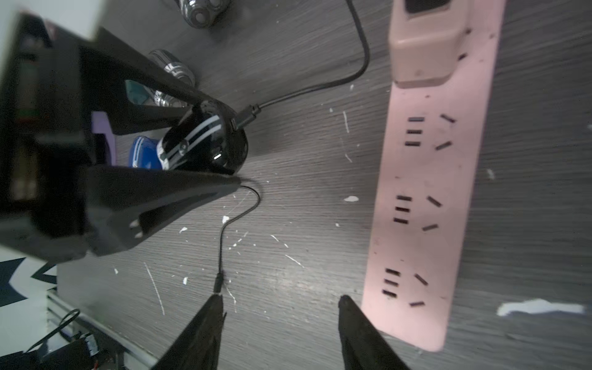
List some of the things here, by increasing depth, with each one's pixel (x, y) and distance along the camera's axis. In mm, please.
1. pink power strip: [433, 136]; 116 mm
2. black cable: [219, 279]; 230 mm

